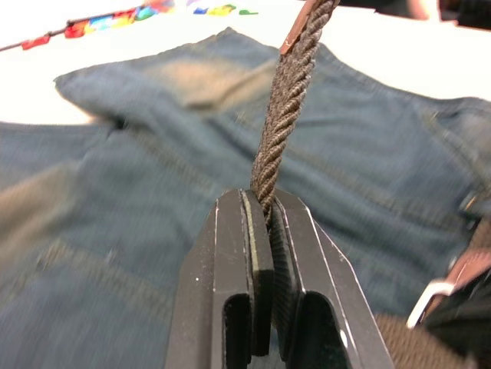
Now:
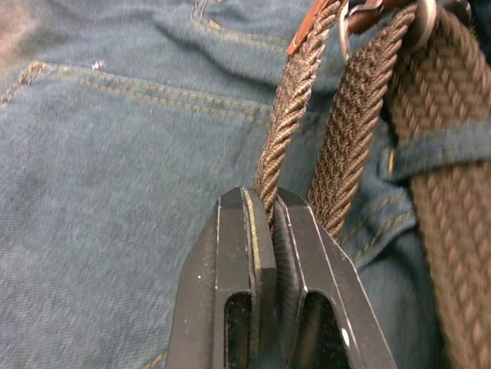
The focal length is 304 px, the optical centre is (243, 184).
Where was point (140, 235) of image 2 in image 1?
out of view
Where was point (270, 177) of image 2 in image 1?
moved
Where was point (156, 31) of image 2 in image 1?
[170, 230]
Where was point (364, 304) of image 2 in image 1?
on the gripper
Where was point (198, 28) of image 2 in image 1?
hidden
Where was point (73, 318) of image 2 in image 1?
out of view
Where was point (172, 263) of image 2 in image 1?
out of view
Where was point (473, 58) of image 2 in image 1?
out of view
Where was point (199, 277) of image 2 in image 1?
on the gripper
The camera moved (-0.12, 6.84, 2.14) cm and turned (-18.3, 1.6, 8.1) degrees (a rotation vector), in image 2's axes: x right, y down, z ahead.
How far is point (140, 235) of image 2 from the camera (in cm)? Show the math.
In image 1: out of view, so can't triangulate
Depth ≈ 12.7 cm
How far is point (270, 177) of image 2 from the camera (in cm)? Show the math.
In image 1: it moved, so can't triangulate
Depth ≈ 8.1 cm
